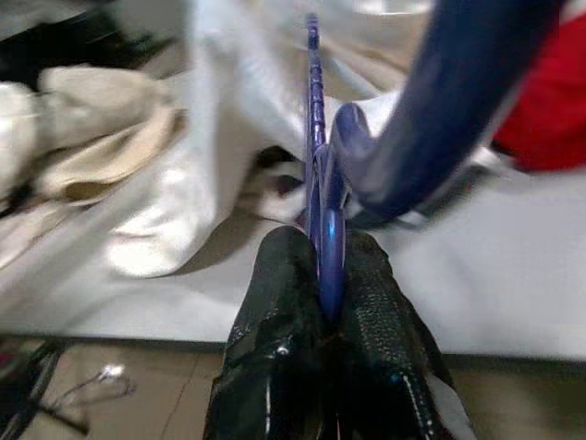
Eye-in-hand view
The depth at the spot at pixel (67, 307) is 32 centimeters.
Along the camera's viewing axis, the spot at pixel (302, 277) is 7 centimeters out.
Judging by eye, the spot at pixel (135, 287) is 30 centimeters from the camera.
The spot at pixel (200, 204) sits 27 centimeters from the camera.
Taking the spot at pixel (337, 209) as the reference, the spot at pixel (155, 102) is farther away by 57 centimeters.
A straight line from the spot at pixel (200, 204) to the spot at pixel (67, 307) would be 16 centimeters long.
The spot at pixel (506, 165) sits 25 centimeters from the camera.
